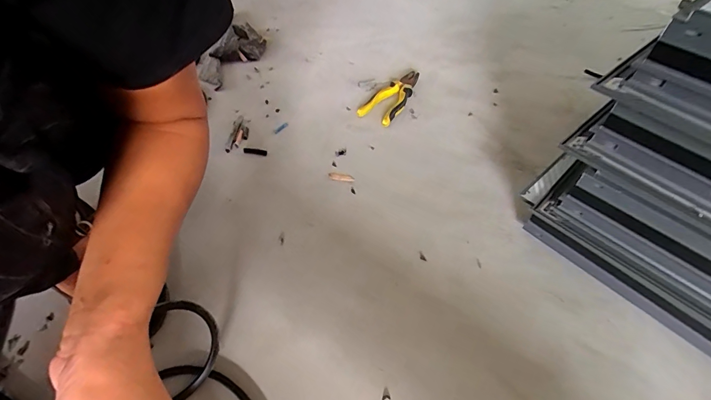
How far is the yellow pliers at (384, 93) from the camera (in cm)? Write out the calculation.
Opposite edges: (362, 116), (415, 70)
Actual size across the line of sight ≈ 14.5 cm
Size in pixels = √((415 − 362)² + (116 − 70)²) = 70 px
Focal length ≈ 370 px
Distance = focal length × actual size / size in pixels = 370 × 14.5 / 70 = 76.6 cm
